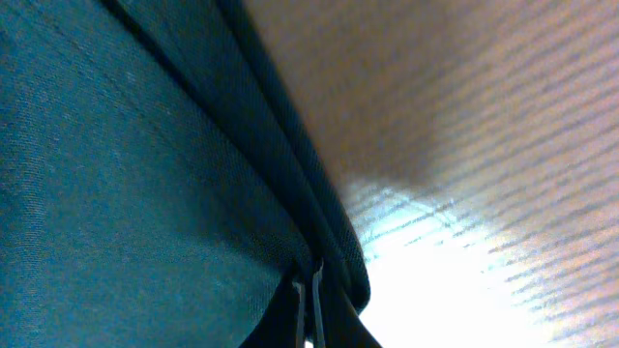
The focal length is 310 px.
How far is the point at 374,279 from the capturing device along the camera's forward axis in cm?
10.1

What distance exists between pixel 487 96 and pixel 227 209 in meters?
0.079

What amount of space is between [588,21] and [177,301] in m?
0.144

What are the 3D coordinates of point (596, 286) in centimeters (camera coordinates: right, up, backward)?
(8.6, -3.4, -9.3)

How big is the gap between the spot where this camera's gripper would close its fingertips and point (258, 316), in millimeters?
28

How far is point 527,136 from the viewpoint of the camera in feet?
0.268

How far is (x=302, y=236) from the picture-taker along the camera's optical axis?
9.7 cm

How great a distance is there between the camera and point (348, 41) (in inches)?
3.10

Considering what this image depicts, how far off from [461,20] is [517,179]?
0.045 metres

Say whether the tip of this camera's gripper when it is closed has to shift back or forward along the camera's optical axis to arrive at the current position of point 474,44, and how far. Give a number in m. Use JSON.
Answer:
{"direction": "back", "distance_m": 0.019}

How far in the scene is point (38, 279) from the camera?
0.117 metres

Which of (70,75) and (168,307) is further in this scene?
(168,307)

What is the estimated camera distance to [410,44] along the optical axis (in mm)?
78

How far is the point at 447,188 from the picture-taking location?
8.8 centimetres

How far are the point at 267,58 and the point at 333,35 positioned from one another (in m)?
0.018

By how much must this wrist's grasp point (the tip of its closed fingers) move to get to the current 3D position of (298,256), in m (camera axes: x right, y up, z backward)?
(-0.002, 0.009, -0.003)

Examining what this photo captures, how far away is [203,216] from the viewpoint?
0.324ft

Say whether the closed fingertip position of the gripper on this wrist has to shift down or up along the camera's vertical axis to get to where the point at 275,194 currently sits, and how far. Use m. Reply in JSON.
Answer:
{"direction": "up", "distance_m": 0.028}

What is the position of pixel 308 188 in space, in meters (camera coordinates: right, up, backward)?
(0.000, -0.004, -0.092)

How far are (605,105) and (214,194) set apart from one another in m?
0.107

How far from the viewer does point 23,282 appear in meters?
0.118

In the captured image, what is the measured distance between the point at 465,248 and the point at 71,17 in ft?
0.425

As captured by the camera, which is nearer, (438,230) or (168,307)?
(438,230)

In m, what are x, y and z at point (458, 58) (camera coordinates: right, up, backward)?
(0.038, 0.028, -0.077)

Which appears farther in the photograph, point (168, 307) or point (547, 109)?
point (168, 307)
